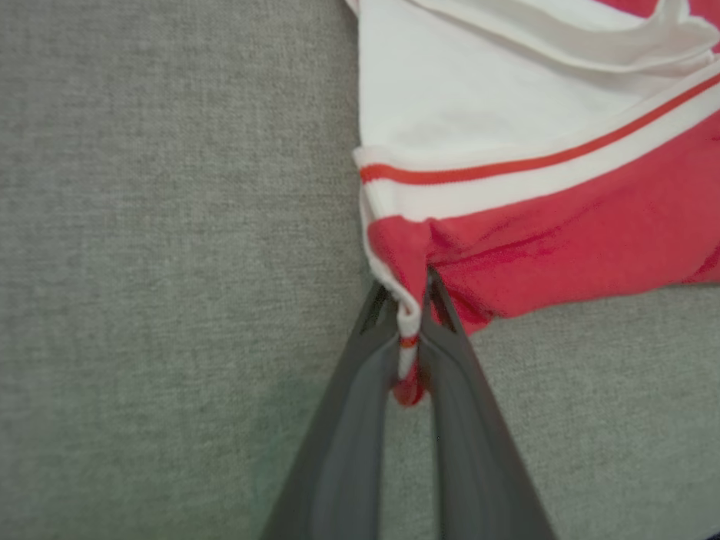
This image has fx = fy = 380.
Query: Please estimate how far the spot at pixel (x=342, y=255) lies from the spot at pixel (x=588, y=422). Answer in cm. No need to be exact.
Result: 9cm.
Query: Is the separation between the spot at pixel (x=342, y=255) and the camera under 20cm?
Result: Yep.
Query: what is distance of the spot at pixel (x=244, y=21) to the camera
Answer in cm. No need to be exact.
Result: 11cm.
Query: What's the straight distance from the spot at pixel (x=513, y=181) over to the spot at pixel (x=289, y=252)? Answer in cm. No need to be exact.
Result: 7cm.
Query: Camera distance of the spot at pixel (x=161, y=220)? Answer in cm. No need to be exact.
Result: 10cm.
